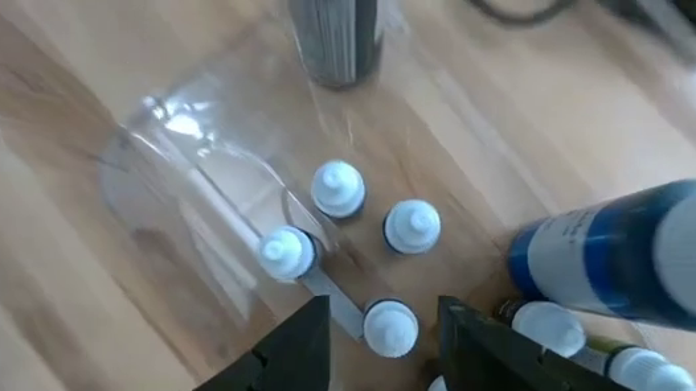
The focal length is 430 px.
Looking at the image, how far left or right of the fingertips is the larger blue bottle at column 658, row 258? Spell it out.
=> right six centimetres
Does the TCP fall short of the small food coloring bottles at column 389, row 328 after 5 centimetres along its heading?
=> nope
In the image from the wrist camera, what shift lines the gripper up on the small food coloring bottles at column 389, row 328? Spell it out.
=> right zero centimetres, then down two centimetres
